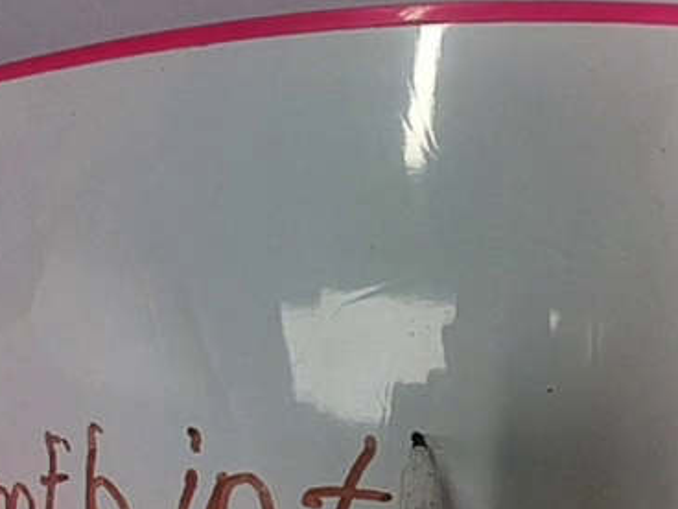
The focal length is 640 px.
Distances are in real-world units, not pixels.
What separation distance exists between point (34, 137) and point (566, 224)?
0.490 feet

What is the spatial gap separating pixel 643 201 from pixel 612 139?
0.053 ft

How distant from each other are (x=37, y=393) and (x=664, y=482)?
0.573ft

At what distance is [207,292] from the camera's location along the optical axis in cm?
15.9

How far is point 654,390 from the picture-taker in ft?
0.434

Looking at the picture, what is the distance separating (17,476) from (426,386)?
0.134 meters

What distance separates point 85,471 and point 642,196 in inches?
6.60

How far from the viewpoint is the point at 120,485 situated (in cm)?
16.8

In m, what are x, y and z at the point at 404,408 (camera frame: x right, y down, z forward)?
(0.015, 0.036, 0.147)

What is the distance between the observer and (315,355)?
6.00 inches

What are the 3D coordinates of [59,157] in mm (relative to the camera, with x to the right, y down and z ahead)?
(-81, -28, 171)

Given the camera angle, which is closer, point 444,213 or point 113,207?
point 444,213

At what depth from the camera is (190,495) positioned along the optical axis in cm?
16.2

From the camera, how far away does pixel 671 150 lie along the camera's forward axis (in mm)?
131

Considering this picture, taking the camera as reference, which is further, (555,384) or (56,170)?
(56,170)

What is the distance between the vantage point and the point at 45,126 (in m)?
0.172

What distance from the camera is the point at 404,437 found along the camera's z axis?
0.483ft

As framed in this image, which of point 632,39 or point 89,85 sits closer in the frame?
point 632,39

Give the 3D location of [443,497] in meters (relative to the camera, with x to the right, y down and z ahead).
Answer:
(0.024, 0.059, 0.145)

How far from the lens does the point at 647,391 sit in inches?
5.22

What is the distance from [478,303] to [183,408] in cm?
8.1
